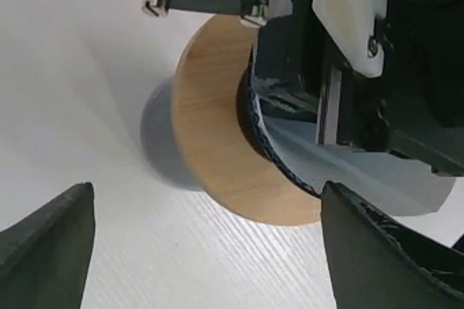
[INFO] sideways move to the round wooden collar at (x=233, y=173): 12 mm right.
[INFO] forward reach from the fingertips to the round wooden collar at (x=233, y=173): 65 mm.
